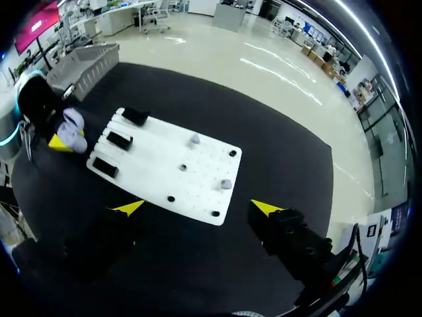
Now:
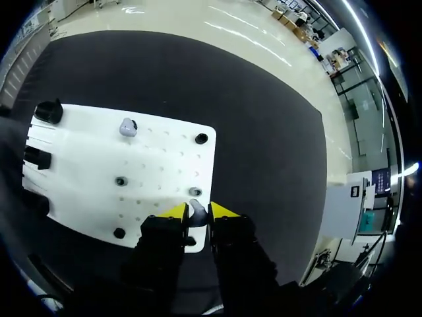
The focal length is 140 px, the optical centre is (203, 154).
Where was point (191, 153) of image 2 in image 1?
[226, 160]
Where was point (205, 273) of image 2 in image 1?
[219, 247]
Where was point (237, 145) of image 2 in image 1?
[254, 161]
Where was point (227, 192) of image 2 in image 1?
[244, 188]
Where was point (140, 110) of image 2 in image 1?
[199, 132]
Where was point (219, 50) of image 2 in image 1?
[249, 98]
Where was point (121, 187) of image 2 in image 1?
[181, 172]
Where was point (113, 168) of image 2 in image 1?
[179, 160]
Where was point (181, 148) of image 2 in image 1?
[220, 157]
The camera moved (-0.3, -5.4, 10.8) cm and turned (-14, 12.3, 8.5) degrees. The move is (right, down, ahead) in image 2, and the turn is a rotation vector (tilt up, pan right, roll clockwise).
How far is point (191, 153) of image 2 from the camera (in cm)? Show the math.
Match in image 1: (226, 160)
Lens distortion: small
Corrected for the turn = (226, 160) rotated by (14, -12.3, -8.5) degrees = (194, 124)
Disparity in y = 124 − 153 = -29 px
Pixels from centre = 124 − 154 = -30 px
Depth = (focal length × move down − pixels from centre × move ahead) ÷ disparity = (140 × (-5.4) − (-30) × 10.8) ÷ (-29) = (-756 − (-324)) ÷ (-29) = -432 ÷ (-29) = 14.9 cm
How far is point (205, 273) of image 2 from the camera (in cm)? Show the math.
Match in image 1: (219, 247)
Lens distortion: too large to triangulate
Depth ≈ 14.1 cm
